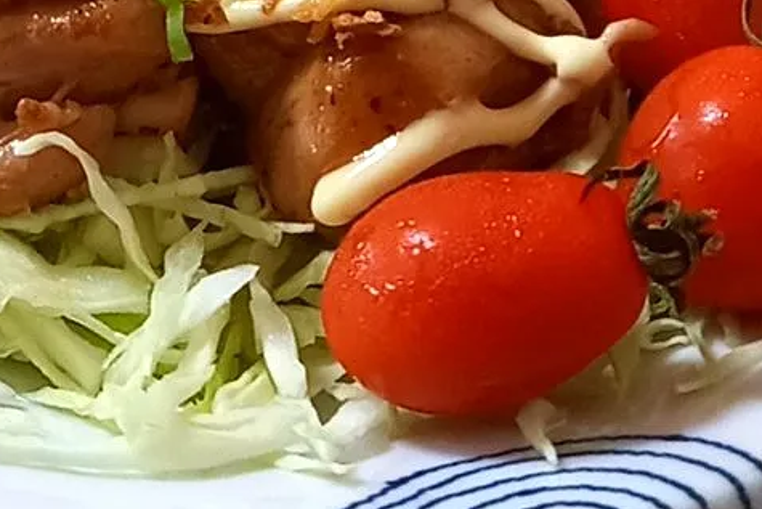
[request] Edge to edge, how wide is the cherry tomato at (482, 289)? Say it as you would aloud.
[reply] Three centimetres.
